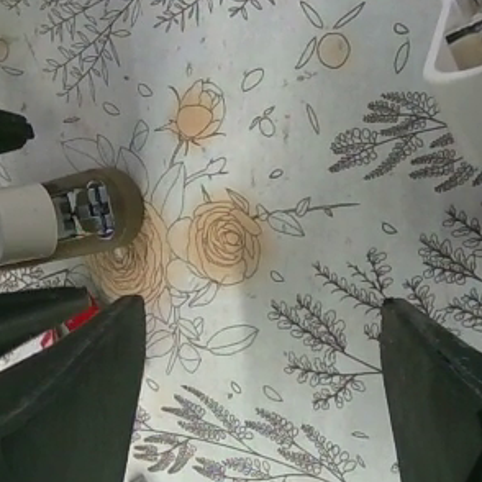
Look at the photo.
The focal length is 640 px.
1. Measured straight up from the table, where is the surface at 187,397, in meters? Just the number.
0.000
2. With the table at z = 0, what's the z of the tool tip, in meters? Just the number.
0.035
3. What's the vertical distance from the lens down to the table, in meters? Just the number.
0.158
